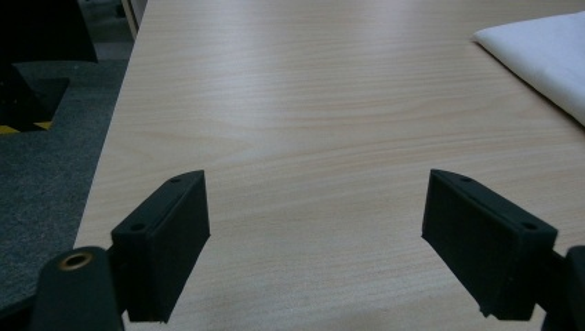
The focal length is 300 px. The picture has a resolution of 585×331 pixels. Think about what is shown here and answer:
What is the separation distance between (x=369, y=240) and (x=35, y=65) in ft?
5.712

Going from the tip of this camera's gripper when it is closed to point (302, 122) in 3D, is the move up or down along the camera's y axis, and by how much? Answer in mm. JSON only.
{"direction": "up", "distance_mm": 35}

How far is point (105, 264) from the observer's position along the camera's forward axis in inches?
2.36

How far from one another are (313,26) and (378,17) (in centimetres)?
8.7

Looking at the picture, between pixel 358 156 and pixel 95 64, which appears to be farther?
pixel 95 64

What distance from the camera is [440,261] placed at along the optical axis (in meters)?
0.139

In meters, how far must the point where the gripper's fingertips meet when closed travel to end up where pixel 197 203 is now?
0.045

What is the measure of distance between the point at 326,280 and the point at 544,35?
313 mm

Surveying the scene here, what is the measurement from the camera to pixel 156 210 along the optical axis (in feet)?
0.239

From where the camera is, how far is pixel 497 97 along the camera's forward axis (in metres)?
0.238

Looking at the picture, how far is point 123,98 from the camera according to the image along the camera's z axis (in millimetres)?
204

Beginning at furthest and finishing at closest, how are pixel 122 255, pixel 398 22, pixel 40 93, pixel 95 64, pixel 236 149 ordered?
pixel 95 64 > pixel 40 93 > pixel 398 22 > pixel 236 149 > pixel 122 255

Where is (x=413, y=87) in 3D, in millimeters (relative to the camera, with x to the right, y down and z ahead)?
(98, -62, 239)

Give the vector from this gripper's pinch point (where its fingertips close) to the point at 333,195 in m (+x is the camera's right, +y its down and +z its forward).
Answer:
(0.012, 0.009, 0.048)

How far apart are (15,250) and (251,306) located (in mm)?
998

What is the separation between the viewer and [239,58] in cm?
25.2

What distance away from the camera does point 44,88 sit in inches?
47.84

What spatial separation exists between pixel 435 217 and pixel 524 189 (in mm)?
120

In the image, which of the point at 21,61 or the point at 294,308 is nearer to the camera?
the point at 294,308

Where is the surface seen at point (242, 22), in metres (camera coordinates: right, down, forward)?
(-0.049, -0.144, 0.301)

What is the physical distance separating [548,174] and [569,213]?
0.092ft

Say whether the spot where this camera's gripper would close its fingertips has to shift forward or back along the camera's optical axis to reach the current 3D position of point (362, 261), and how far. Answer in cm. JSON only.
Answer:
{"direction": "forward", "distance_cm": 2.4}

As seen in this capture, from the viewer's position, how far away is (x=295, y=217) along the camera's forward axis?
15.0cm

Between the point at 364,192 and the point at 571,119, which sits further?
the point at 571,119

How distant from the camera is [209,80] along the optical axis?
0.226 meters

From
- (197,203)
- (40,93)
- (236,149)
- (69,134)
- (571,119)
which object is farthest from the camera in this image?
(40,93)

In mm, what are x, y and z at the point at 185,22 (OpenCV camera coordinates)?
(-103, -140, 292)
